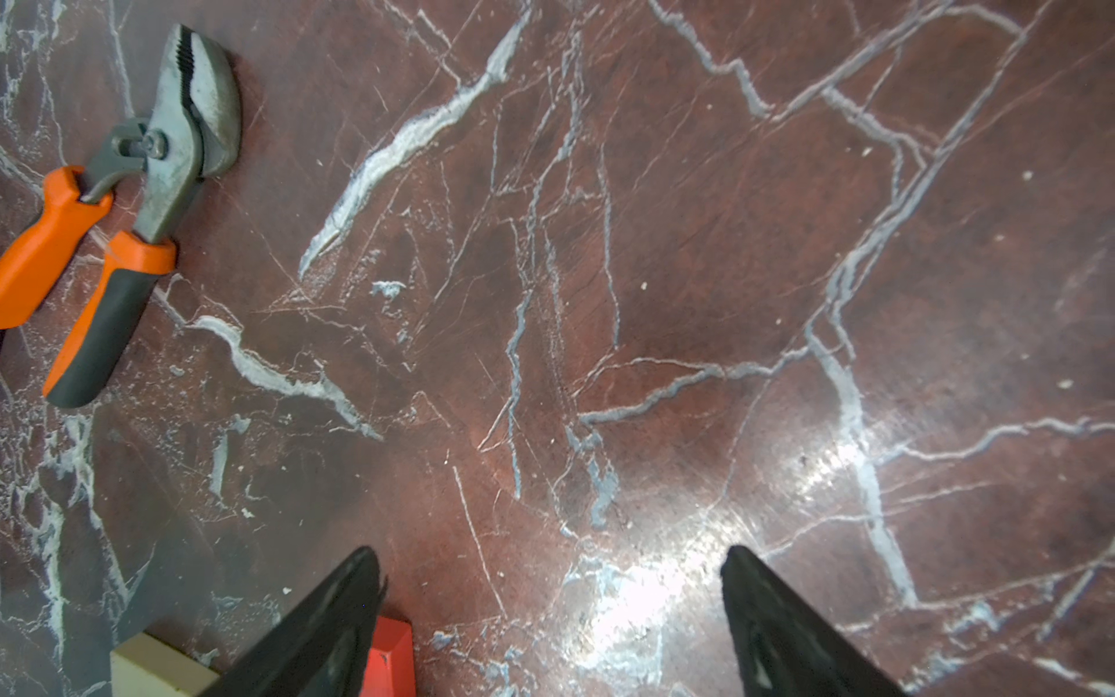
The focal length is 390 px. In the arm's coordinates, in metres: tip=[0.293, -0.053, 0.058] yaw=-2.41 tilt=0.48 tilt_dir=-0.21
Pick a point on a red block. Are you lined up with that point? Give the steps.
Red block: pixel (392, 657)
Spot straight below the gripper: (590, 482)
Offset right in the picture ≈ -0.082 m
Offset up in the picture ≈ -0.078 m
Picture right, in the arm's axes = (cos(yaw), sin(yaw)) = (cos(-2.41), sin(-2.41)) = (-0.744, -0.668)
Picture up, in the arm's axes = (-sin(yaw), cos(yaw)) = (0.668, -0.744)
Move = offset right * picture right + offset up * picture up = -0.082 * (-0.744, -0.668) + (-0.078) * (0.668, -0.744) = (0.009, 0.113) m
Target = tip + move = (0.293, -0.053) + (0.009, 0.113) = (0.302, 0.060) m
Length of the move = sqrt(0.009^2 + 0.113^2) = 0.113 m
Lined up (within 0.02 m)? 0.113 >= 0.02, so no
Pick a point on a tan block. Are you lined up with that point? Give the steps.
Tan block: pixel (159, 670)
Spot straight below the gripper: (590, 482)
Offset right in the picture ≈ -0.233 m
Offset up in the picture ≈ -0.126 m
Picture right, in the arm's axes = (cos(yaw), sin(yaw)) = (cos(-2.41), sin(-2.41)) = (-0.744, -0.668)
Picture up, in the arm's axes = (-sin(yaw), cos(yaw)) = (0.668, -0.744)
Move = offset right * picture right + offset up * picture up = -0.233 * (-0.744, -0.668) + (-0.126) * (0.668, -0.744) = (0.089, 0.249) m
Target = tip + move = (0.293, -0.053) + (0.089, 0.249) = (0.382, 0.196) m
Length of the move = sqrt(0.089^2 + 0.249^2) = 0.264 m
Lined up (within 0.02 m)? 0.264 >= 0.02, so no
